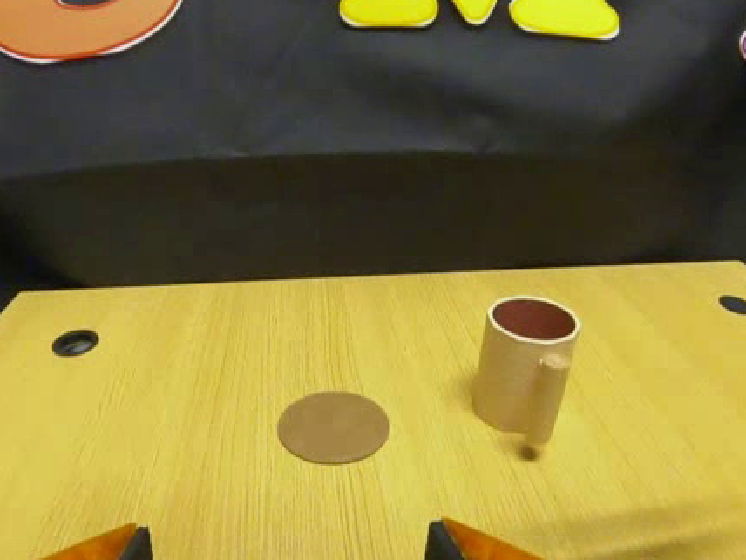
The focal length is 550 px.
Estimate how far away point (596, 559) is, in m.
0.284
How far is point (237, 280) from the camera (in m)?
0.742
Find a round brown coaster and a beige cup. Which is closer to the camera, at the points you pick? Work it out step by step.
Round brown coaster: at (332, 426), depth ≈ 42.5 cm
Beige cup: at (525, 356), depth ≈ 37.7 cm
Comparison: 37.7 < 42.5
Closer: beige cup
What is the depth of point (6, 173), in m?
0.645
